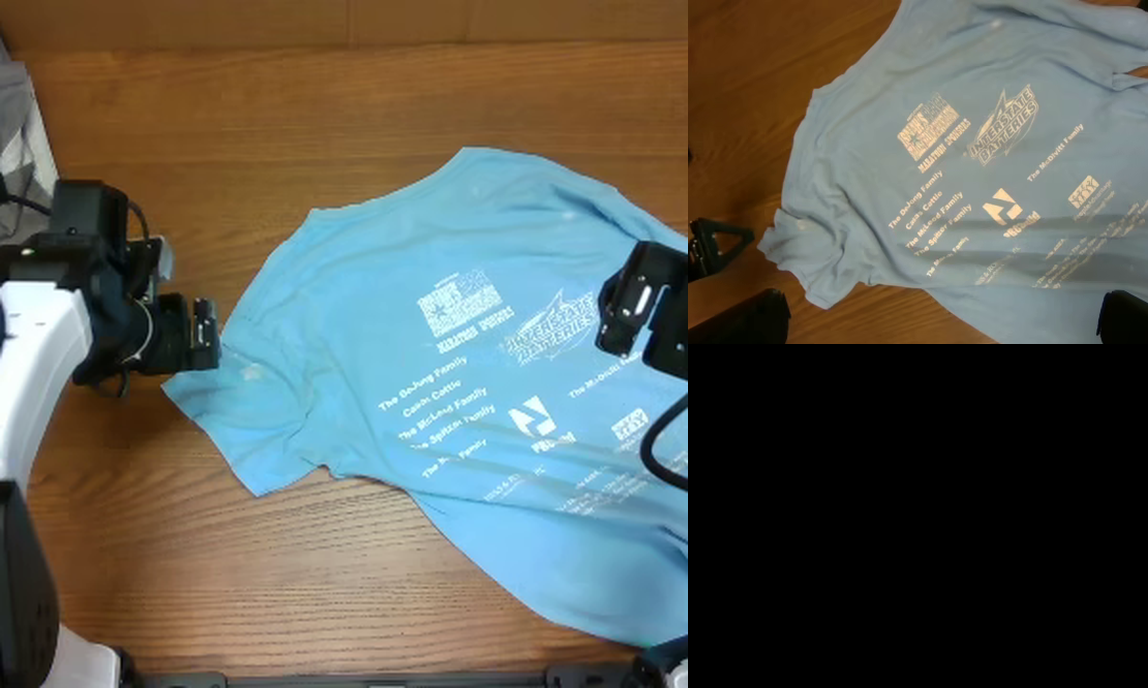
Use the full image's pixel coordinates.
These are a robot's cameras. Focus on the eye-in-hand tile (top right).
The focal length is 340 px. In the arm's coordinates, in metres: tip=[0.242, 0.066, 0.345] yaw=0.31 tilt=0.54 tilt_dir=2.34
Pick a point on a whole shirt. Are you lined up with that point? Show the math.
Whole shirt: pixel (1029, 176)
Going straight down, the gripper lands at: (1014, 225)
Gap right in the picture ≈ 0.019 m
Gap up in the picture ≈ 0.064 m
Picture right, in the arm's axes = (cos(yaw), sin(yaw)) = (cos(0.31), sin(0.31)) = (0.952, 0.305)
Picture up, in the arm's axes = (-sin(yaw), cos(yaw)) = (-0.305, 0.952)
Move = gap right × picture right + gap up × picture up = 0.019 × (0.952, 0.305) + 0.064 × (-0.305, 0.952) = (-0.001, 0.067) m
Goal = tip + move = (0.242, 0.066) + (-0.001, 0.067) = (0.241, 0.133) m
Distance to move = √((-0.001)² + 0.067²) = 0.067 m
Lined up (within 0.02 m)? 0.067 ≥ 0.02, so no
